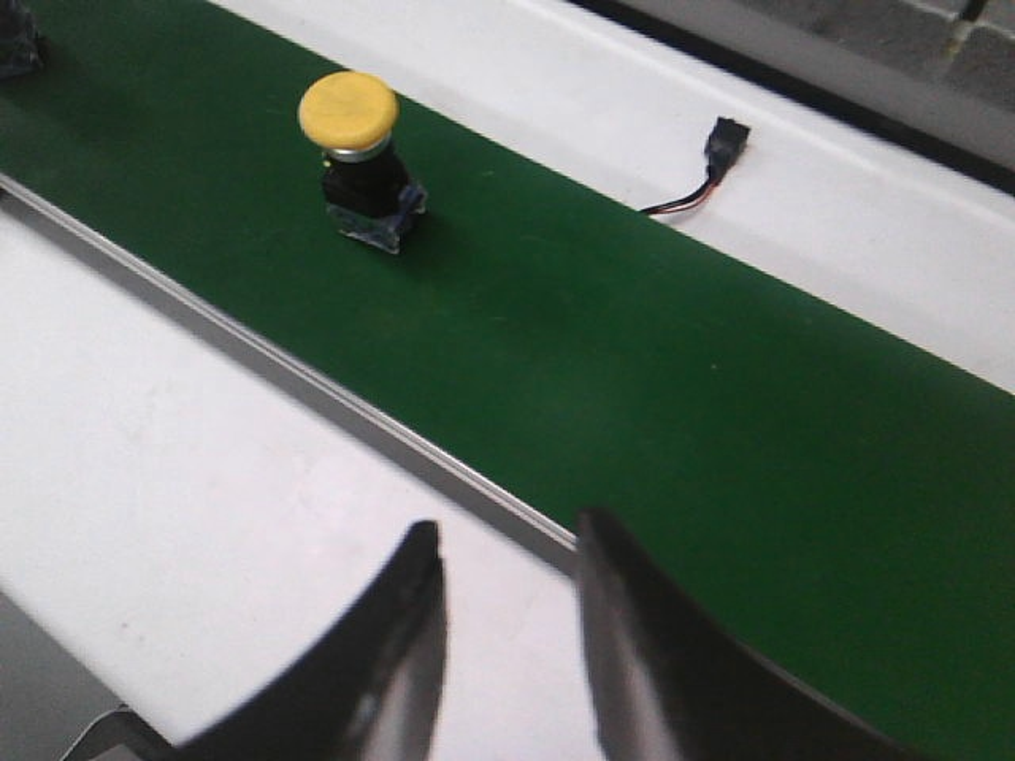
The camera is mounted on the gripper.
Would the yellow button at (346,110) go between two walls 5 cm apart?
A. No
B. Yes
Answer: B
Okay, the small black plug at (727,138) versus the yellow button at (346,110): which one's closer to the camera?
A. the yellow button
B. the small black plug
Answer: A
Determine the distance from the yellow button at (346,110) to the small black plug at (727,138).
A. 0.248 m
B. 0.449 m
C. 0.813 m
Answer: A
